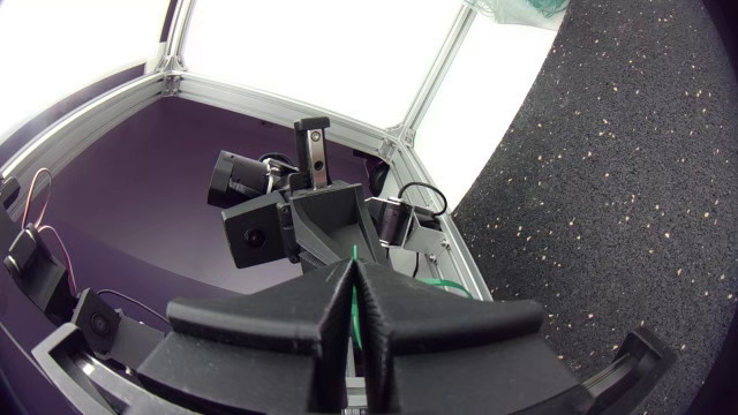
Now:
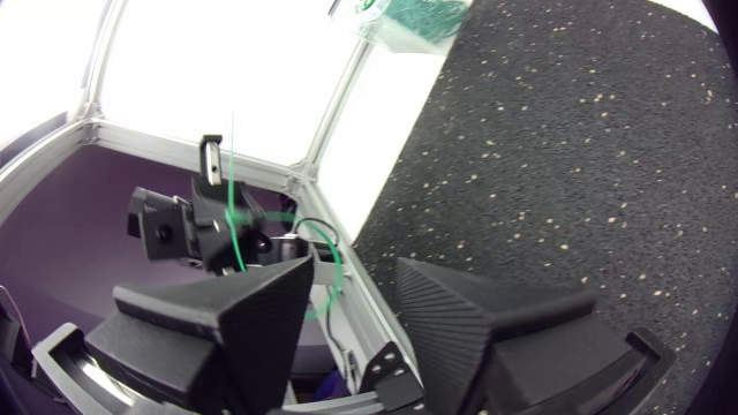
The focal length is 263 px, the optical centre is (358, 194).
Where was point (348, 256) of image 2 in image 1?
[448, 224]
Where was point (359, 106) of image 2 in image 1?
[462, 74]
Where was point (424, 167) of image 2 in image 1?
[539, 139]
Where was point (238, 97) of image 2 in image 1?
[335, 54]
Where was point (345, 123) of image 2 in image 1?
[447, 90]
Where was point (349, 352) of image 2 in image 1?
hidden
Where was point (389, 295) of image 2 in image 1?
[487, 269]
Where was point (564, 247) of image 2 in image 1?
[667, 235]
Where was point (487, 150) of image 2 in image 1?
[602, 128]
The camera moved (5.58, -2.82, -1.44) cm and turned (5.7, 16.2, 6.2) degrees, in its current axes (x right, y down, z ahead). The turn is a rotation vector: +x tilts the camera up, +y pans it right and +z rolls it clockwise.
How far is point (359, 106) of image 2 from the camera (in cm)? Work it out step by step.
Match in image 1: (462, 74)
Lens distortion: too large to triangulate
Depth by eye ≈ 66.0 cm
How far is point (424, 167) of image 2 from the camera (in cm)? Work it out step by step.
Match in image 1: (539, 139)
Lens distortion: too large to triangulate
Depth by eye ≈ 39.8 cm
